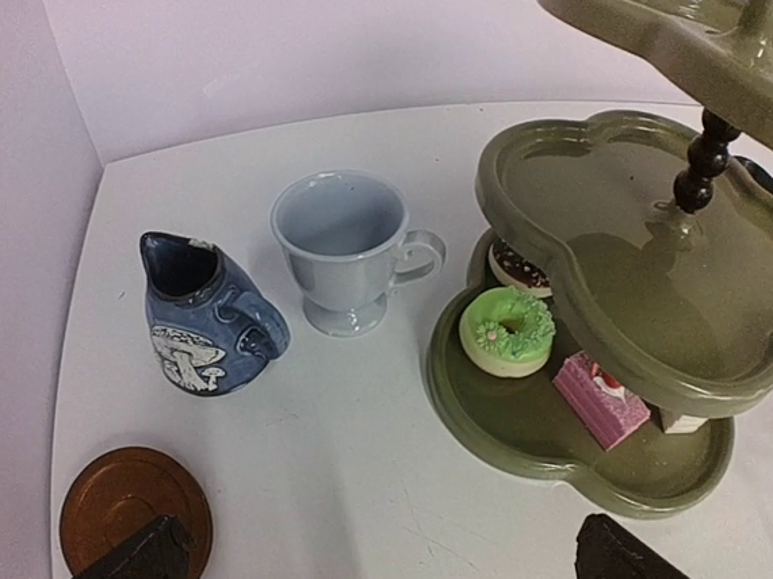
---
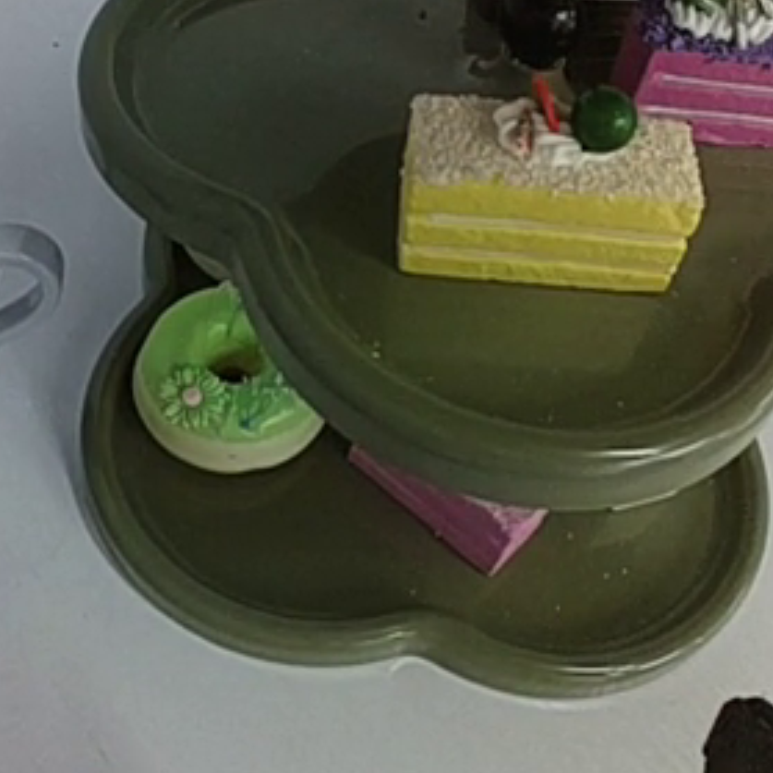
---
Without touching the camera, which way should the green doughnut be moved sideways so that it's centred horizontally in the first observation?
Left.

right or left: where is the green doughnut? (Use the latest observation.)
Left.

